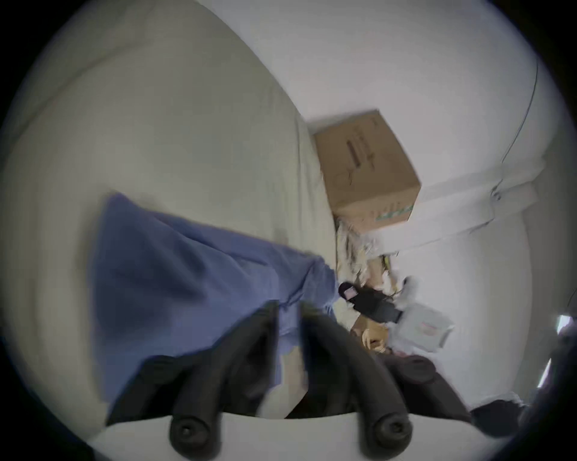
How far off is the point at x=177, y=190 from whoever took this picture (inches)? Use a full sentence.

Seen from the camera, the point at x=177, y=190 lies at a depth of 5.6 in.

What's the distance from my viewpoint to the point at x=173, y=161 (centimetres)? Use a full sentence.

The point at x=173, y=161 is at a depth of 14.1 cm.

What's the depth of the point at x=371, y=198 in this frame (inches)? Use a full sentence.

The distance between the lens and the point at x=371, y=198 is 29.9 in.

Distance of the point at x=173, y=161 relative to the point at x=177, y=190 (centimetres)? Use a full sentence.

The vector from the point at x=177, y=190 to the point at x=173, y=161 has a length of 3.3 cm.

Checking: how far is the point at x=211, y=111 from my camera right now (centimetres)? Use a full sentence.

From the viewpoint of this photo, the point at x=211, y=111 is 20.2 cm away.

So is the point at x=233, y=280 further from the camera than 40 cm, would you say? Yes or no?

no

